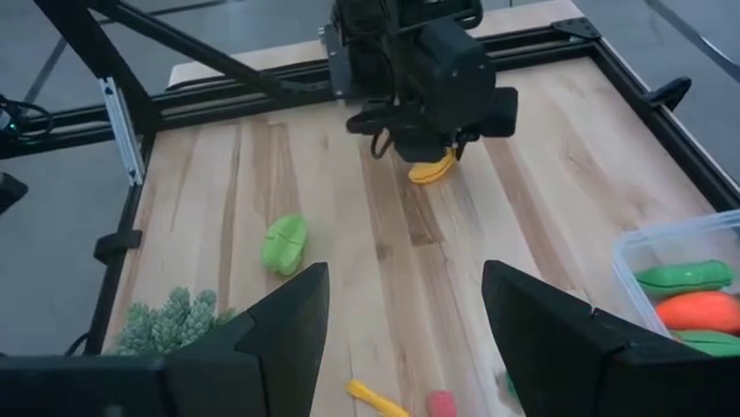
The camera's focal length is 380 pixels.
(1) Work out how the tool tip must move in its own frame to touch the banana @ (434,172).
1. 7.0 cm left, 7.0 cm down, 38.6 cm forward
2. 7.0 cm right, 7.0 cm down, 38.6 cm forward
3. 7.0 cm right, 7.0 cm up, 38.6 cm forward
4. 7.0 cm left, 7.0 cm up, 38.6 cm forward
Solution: 2
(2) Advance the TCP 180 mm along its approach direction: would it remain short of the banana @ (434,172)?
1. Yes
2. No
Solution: 1
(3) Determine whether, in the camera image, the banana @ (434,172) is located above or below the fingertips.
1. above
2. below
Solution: 1
